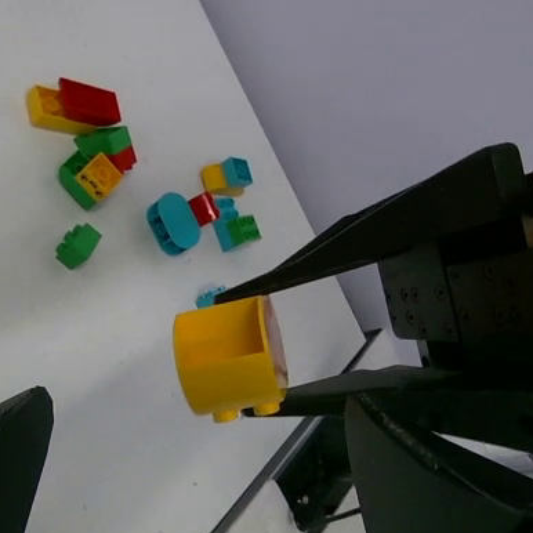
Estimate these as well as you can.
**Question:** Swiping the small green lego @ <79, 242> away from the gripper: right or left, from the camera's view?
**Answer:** Left.

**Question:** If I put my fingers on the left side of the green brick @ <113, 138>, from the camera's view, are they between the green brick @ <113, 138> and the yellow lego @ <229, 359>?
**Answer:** No.

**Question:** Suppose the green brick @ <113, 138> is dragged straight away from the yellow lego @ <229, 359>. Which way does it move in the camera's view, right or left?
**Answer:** Left.

